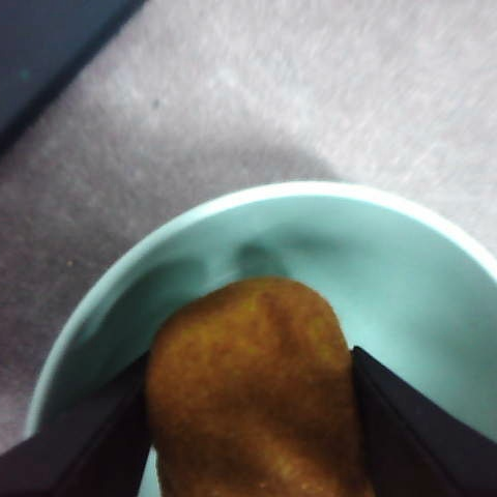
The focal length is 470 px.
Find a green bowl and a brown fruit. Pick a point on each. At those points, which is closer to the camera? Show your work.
Green bowl: pixel (419, 295), depth ≈ 13.3 cm
Brown fruit: pixel (252, 404), depth ≈ 9.8 cm
Comparison: 9.8 < 13.3
Closer: brown fruit
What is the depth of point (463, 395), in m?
0.13
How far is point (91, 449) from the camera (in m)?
0.08
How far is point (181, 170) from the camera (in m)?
0.16
